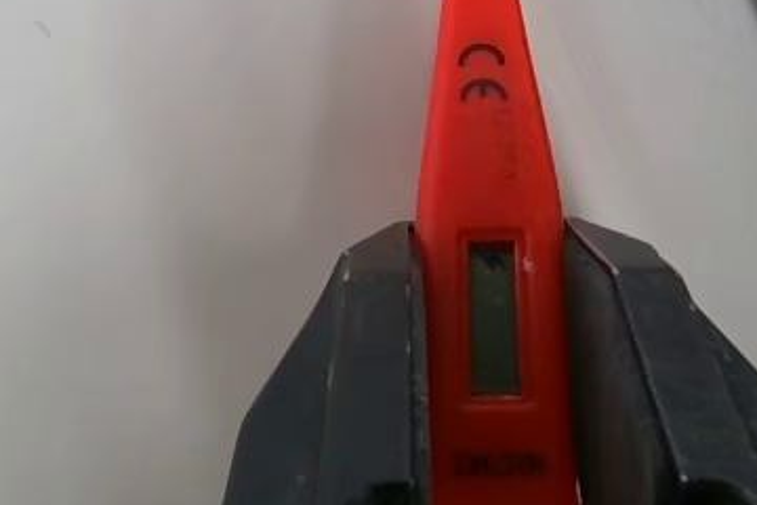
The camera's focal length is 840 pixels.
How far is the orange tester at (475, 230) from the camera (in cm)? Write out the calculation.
Actual size ≈ 1.6 cm
Edge pixels: (417, 232), (562, 228)
Apparent size = √((562 - 417)² + (232 - 228)²) = 145 px
Depth = focal length × actual size / apparent size = 840 × 1.6 / 145 = 9.3 cm
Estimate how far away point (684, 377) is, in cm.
6.7
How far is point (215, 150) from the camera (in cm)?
10.7
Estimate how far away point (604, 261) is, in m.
0.081
